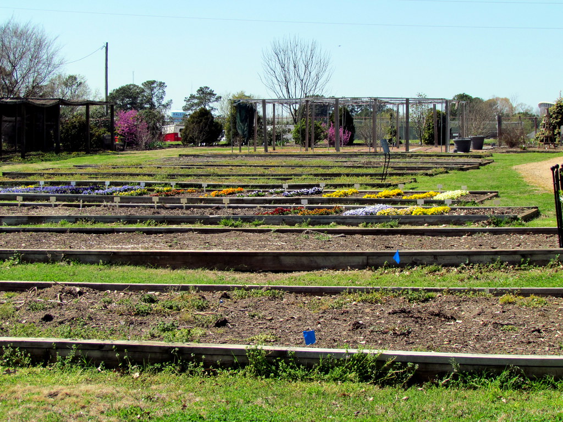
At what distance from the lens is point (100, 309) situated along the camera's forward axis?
232 inches

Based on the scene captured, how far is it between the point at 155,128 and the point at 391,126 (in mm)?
19066

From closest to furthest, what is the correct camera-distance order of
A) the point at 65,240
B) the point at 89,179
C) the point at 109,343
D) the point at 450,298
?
the point at 109,343 → the point at 450,298 → the point at 65,240 → the point at 89,179

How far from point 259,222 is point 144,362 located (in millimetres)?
6012

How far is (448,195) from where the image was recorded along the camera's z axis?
1221 cm

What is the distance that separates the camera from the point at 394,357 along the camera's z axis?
14.1 feet

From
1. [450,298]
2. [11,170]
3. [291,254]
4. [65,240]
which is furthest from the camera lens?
[11,170]

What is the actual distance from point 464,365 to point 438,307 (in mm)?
1468

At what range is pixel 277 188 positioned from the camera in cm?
1520

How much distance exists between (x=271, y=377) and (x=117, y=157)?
91.1ft

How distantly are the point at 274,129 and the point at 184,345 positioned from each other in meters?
29.2

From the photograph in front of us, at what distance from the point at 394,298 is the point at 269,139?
37.3m

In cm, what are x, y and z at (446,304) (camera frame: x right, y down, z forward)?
(172, 98, 582)

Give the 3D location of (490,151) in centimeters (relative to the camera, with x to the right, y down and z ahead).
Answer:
(1066, -301, 2834)

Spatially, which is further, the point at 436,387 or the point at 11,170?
the point at 11,170

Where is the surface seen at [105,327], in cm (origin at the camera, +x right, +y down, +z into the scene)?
(-169, 112, 537)

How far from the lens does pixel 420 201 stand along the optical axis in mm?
11453

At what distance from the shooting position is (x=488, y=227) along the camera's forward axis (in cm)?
915

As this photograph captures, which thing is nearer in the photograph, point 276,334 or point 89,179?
point 276,334

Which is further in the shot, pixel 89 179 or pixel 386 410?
pixel 89 179

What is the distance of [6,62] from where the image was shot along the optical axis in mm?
38688

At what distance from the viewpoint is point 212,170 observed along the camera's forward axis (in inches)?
819

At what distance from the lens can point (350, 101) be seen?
104 ft
